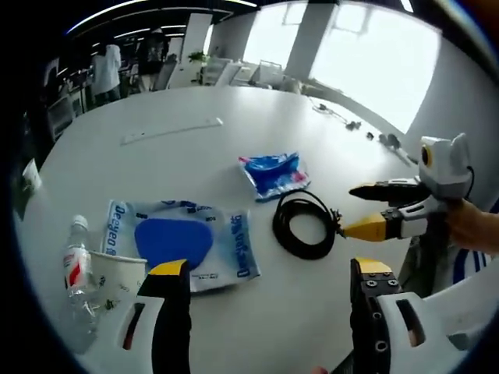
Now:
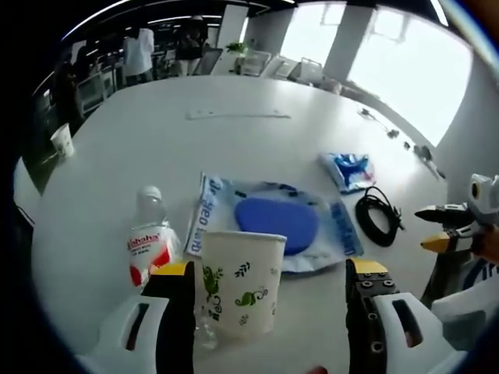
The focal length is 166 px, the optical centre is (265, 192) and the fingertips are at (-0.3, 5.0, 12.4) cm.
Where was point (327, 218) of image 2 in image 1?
[225, 234]
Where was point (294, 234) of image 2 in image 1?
[184, 252]
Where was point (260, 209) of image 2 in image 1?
[156, 229]
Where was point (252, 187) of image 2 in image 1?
[152, 208]
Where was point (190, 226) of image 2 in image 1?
[102, 247]
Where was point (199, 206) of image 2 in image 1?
[107, 230]
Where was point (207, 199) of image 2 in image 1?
[112, 223]
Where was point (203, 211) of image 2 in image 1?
[111, 234]
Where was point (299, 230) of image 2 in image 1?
[190, 248]
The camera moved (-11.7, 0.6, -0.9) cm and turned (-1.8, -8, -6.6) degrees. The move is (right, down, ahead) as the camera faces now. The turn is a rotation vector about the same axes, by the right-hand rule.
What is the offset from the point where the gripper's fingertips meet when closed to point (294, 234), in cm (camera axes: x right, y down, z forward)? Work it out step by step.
In image 1: (184, 252)
Lens distortion: too large to triangulate
Depth by eye: about 19.4 cm
Right of the camera = (x - centre x) * depth / focal length = (294 - 265) * 19.4 / 166 = 3.4 cm
Down from the camera = (y - centre y) * depth / focal length = (234 - 192) * 19.4 / 166 = 4.9 cm
Offset = (right, down, depth) - fingertips = (3.4, 4.9, 19.4) - (-0.3, 5.0, 12.4) = (3.7, -0.1, 7.0) cm
Between the fingers? no
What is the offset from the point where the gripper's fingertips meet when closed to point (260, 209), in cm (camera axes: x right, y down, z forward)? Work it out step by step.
In image 1: (156, 229)
Lens distortion: too large to triangulate
Depth by eye: about 20.9 cm
Right of the camera = (x - centre x) * depth / focal length = (260 - 265) * 20.9 / 166 = -0.6 cm
Down from the camera = (y - centre y) * depth / focal length = (209 - 192) * 20.9 / 166 = 2.1 cm
Offset = (right, down, depth) - fingertips = (-0.6, 2.1, 20.9) - (-0.3, 5.0, 12.4) = (-0.3, -2.9, 8.5) cm
Between the fingers? no
